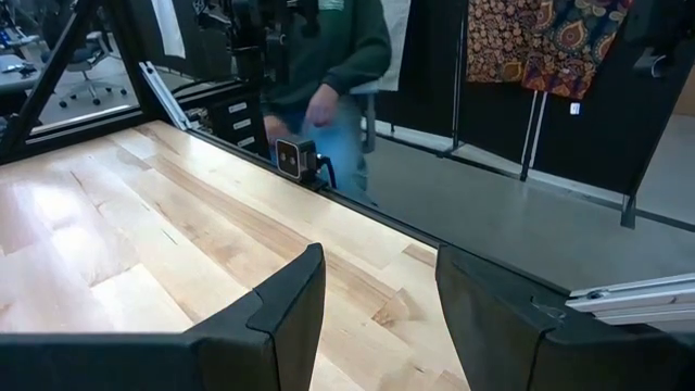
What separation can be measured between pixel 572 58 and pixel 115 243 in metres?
1.997

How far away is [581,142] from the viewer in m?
1.871

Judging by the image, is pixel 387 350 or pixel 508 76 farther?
pixel 508 76

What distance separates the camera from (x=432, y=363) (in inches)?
9.02

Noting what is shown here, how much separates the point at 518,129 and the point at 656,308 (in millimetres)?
2076

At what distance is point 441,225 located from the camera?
179.2 centimetres

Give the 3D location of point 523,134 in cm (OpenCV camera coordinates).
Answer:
(102.1, -37.9, 205.9)

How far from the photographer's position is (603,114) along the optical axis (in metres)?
1.741

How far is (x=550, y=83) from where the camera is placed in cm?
179.6

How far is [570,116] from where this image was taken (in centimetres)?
184.4

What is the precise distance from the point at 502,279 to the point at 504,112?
2245 millimetres

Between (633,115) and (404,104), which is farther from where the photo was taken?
(404,104)

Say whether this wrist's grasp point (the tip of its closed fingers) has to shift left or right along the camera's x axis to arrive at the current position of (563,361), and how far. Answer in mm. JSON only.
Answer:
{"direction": "right", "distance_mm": 22}

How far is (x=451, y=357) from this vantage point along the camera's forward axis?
23.2 centimetres

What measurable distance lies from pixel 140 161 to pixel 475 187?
188.7 cm

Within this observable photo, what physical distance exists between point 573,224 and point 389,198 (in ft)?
3.121

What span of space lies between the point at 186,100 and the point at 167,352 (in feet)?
2.653

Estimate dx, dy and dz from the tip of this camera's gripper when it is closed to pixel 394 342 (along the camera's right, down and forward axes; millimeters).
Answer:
(21, 81, 134)

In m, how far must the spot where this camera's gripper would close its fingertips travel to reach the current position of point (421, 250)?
0.221

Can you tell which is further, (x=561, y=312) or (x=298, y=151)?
(x=298, y=151)

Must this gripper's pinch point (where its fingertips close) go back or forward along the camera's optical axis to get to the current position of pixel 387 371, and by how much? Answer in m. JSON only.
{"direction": "forward", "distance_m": 0.116}

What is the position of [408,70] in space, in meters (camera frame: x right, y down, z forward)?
(0.392, -0.864, 2.360)

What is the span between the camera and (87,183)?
478 mm

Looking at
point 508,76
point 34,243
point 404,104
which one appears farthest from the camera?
point 404,104

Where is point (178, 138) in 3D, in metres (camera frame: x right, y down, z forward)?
(-0.293, -0.102, 0.597)

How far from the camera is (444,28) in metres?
2.060

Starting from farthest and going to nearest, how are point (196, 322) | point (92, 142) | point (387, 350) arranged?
1. point (92, 142)
2. point (196, 322)
3. point (387, 350)
